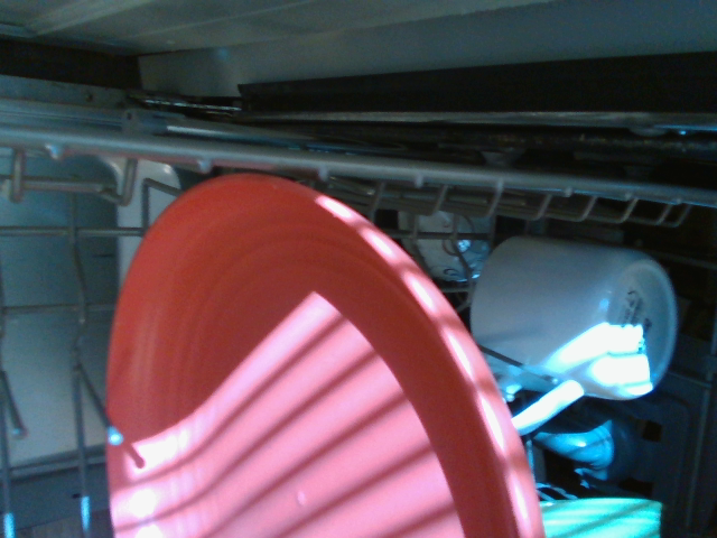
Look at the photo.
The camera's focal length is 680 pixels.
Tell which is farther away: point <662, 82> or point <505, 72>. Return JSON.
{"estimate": "point <505, 72>"}
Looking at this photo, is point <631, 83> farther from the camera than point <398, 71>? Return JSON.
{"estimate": false}
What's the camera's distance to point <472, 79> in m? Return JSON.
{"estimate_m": 0.380}
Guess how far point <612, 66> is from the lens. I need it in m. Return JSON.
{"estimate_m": 0.316}
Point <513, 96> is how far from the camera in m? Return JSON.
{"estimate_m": 0.359}
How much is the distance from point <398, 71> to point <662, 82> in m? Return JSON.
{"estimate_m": 0.170}
